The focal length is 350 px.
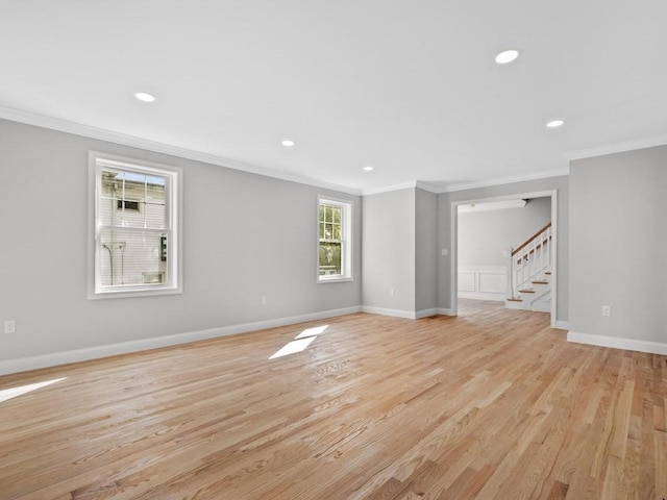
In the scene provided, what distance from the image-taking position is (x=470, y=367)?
11.7 ft

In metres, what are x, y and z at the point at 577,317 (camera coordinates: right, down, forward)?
(3.23, 0.89, 4.60)

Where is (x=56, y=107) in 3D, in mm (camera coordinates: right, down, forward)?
(-2615, -1344, 3287)

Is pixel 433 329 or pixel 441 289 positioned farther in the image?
pixel 441 289

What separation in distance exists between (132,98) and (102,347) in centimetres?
266

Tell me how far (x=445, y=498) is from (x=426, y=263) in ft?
17.6

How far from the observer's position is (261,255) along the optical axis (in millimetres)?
5438

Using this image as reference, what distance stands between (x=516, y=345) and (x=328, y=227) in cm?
375

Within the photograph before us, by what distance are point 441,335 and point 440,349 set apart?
2.60ft

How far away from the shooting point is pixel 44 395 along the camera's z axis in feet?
9.14

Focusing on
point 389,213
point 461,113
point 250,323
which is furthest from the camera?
point 389,213

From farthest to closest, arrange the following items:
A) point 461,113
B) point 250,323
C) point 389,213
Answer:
1. point 389,213
2. point 250,323
3. point 461,113

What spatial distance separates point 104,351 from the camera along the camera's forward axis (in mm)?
3863

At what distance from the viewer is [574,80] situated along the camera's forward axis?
2729mm

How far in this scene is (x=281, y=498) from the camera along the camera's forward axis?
1581mm

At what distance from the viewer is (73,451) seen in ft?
6.49

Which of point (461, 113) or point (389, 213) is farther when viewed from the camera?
point (389, 213)

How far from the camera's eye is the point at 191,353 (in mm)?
4035

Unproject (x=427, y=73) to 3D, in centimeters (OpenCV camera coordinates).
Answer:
(71, -134, 263)

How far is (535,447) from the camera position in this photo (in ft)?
6.67

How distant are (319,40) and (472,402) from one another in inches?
111

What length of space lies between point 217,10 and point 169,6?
0.86 ft

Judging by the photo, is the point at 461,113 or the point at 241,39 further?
the point at 461,113
